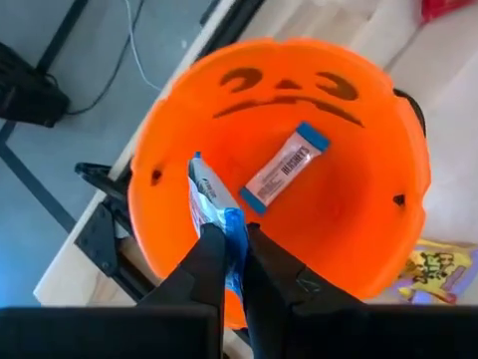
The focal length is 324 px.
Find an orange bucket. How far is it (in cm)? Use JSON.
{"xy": [359, 190], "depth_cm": 26.8}
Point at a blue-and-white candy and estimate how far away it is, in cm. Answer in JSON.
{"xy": [210, 204], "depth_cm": 10.8}
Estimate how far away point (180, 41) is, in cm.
125.7
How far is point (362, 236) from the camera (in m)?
0.231
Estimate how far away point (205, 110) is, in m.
0.257
